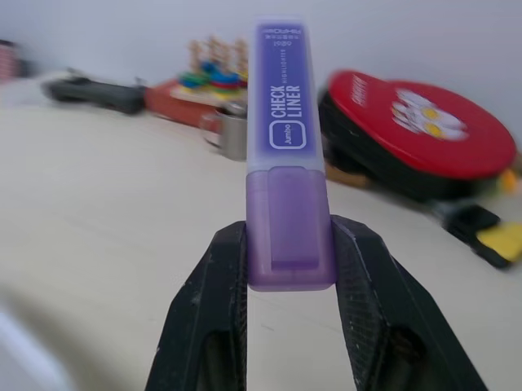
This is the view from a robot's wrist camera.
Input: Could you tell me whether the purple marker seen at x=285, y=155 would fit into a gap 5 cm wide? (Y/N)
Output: Y
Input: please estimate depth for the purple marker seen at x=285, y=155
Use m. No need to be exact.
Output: Roughly 0.11 m.
